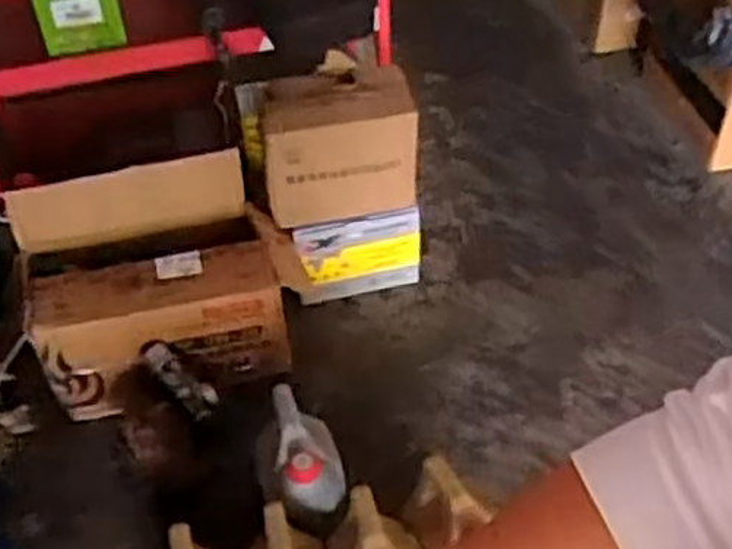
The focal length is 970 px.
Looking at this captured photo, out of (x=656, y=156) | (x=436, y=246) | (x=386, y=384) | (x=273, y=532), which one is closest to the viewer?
(x=273, y=532)

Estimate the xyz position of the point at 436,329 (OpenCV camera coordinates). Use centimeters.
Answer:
(14.4, 11.3, 198.3)

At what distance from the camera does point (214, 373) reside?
180.5cm

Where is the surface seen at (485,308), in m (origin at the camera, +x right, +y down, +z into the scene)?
(0.254, 0.073, 2.038)

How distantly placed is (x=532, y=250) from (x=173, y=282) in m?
0.851

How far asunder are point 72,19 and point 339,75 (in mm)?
488

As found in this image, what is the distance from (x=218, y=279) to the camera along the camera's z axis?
5.437 feet

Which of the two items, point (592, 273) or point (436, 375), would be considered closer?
point (436, 375)

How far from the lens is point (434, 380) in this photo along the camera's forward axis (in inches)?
73.20

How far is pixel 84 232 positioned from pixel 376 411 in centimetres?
62.4

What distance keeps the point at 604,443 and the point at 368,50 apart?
145.1cm

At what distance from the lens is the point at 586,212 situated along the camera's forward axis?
7.258 feet

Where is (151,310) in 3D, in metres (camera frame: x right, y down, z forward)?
(-0.363, 0.061, 1.639)

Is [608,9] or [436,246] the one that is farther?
[608,9]

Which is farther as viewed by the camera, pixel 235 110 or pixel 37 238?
pixel 235 110

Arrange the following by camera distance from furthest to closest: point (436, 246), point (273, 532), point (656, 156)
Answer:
point (656, 156), point (436, 246), point (273, 532)

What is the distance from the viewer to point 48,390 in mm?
1791

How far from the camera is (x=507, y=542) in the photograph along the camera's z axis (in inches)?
17.85

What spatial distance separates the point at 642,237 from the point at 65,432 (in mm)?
1294

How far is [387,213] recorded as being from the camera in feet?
6.265

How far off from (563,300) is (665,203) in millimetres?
427

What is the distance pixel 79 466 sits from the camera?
1742 millimetres

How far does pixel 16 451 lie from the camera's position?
64.86 inches
